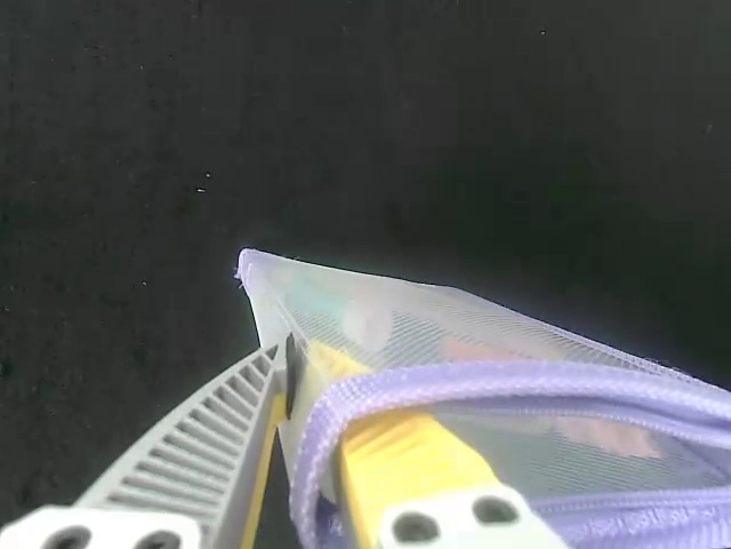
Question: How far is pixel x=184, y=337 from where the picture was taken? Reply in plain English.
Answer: Measured from the camera, pixel x=184, y=337 is 29.1 centimeters away.

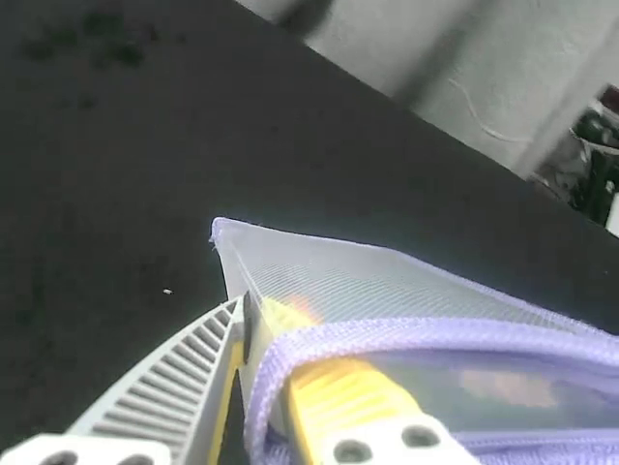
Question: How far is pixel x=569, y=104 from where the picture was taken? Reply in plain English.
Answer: Measured from the camera, pixel x=569, y=104 is 44.0 centimeters away.

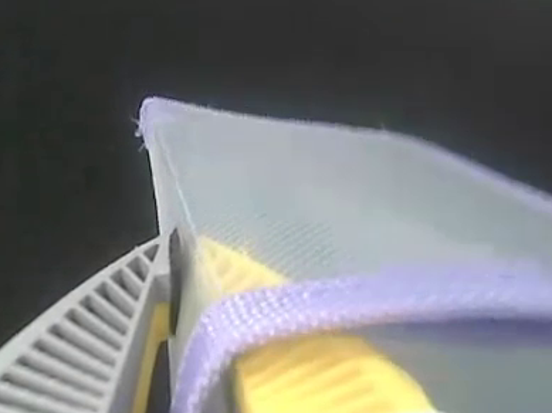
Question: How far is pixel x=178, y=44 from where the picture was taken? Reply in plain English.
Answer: Measured from the camera, pixel x=178, y=44 is 34.2 centimeters away.

